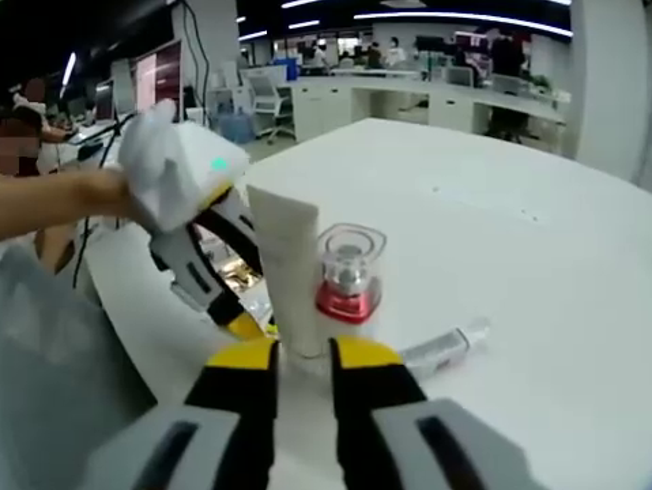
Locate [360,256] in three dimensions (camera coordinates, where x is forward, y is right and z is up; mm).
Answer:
(159, 19, -7)

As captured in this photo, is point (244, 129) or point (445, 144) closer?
point (445, 144)

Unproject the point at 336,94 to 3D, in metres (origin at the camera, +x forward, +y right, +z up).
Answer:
(2.527, 0.123, 1.464)

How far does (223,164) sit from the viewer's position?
161mm

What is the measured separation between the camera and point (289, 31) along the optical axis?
177.70 inches

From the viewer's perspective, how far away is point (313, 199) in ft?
1.838

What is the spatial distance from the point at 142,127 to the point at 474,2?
6084mm

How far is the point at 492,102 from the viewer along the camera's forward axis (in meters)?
1.724

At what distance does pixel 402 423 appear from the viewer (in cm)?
6.2

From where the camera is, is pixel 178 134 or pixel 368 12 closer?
pixel 178 134

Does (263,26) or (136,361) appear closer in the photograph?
(136,361)

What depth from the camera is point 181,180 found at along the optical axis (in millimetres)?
148

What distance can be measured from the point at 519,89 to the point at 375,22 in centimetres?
364.1

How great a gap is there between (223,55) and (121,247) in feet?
15.401

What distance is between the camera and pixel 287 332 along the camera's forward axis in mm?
236

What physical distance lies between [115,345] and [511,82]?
3.772m

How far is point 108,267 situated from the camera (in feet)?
1.314
